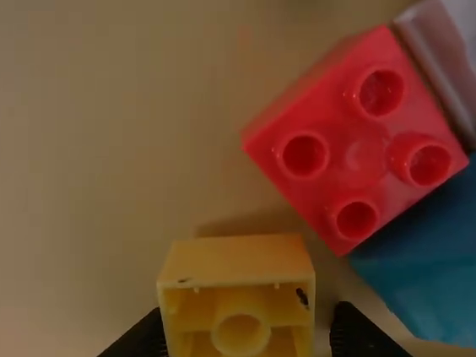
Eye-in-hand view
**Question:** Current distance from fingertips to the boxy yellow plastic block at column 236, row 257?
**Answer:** 0.030 meters.

